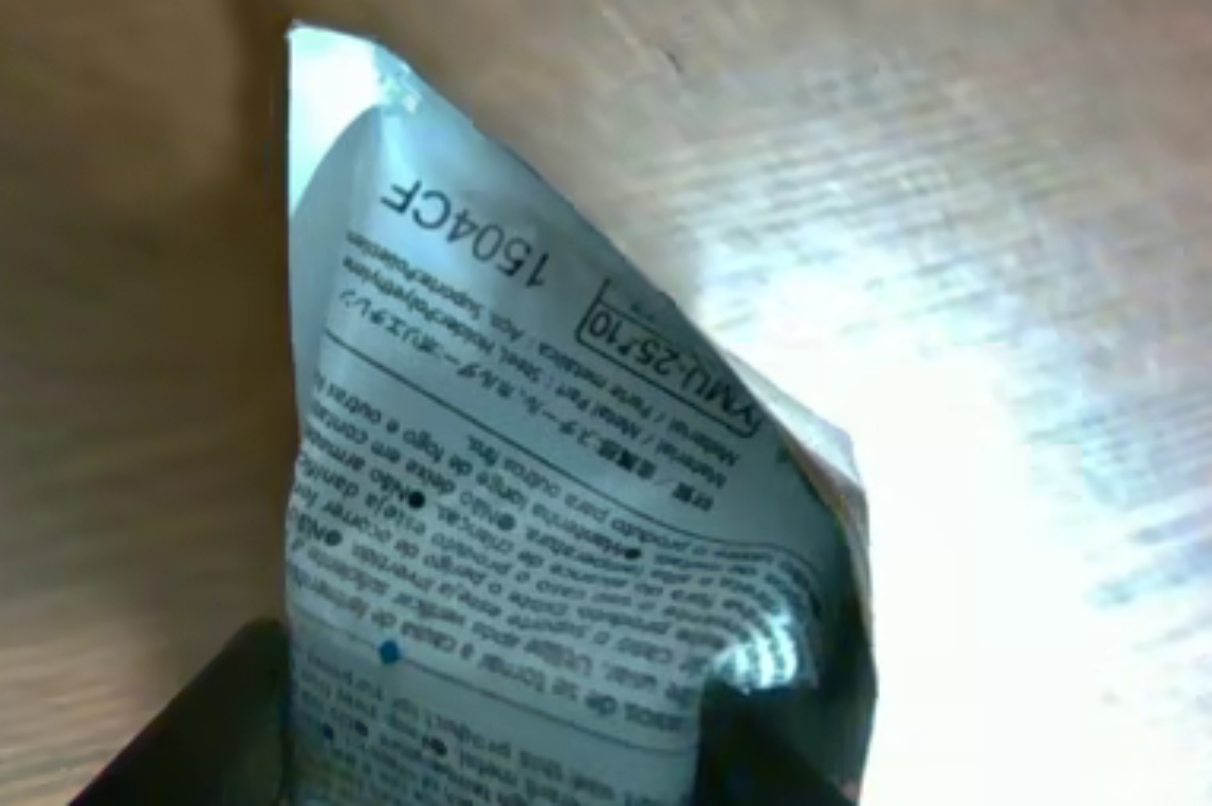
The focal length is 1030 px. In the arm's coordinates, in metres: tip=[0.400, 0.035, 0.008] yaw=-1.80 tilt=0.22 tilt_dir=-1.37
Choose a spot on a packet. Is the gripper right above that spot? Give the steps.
Packet: at (575, 544)
Spot straight below the gripper: (461, 678)
Gap right in the picture ≈ 0.007 m
Gap up in the picture ≈ 0.020 m
Picture right, in the arm's axes = (cos(yaw), sin(yaw)) = (cos(-1.80), sin(-1.80)) = (-0.227, -0.974)
Picture up, in the arm's axes = (-sin(yaw), cos(yaw)) = (0.974, -0.227)
Move = gap right * picture right + gap up * picture up = 0.007 * (-0.227, -0.974) + 0.020 * (0.974, -0.227) = (0.018, -0.011) m
Goal = tip + move = (0.400, 0.035) + (0.018, -0.011) = (0.418, 0.024) m
Distance to move = sqrt(0.018^2 + (-0.011)^2) = 0.021 m
Lined up (within 0.02 m)? 0.021 >= 0.02, so no
